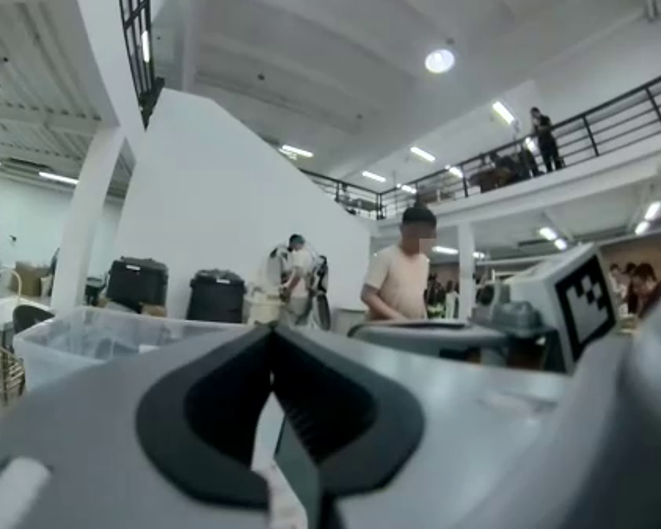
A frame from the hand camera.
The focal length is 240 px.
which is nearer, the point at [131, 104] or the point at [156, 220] the point at [131, 104]
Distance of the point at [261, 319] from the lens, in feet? 9.9 ft
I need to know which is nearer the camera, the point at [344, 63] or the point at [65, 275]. the point at [65, 275]
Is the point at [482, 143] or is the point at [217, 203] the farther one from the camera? the point at [482, 143]
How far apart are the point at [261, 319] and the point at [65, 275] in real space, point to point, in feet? 7.4 ft
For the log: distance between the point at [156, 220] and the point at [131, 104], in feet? 4.8 ft
